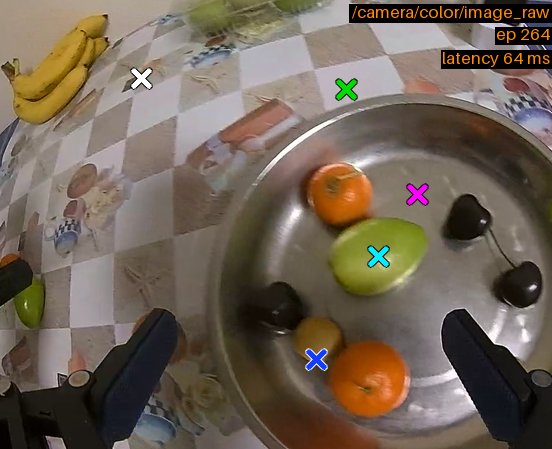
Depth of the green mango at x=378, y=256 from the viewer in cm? ~15.0 cm.
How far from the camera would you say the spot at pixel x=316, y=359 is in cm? ~15.7 cm.
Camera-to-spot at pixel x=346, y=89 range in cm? ~23.1 cm.
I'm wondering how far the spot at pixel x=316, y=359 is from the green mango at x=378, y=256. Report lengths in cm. ~6.4 cm.
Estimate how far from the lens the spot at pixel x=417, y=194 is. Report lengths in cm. ~18.5 cm.
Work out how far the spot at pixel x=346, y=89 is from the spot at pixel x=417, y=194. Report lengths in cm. ~10.6 cm.
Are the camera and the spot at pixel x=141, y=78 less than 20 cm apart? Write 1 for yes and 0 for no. 0
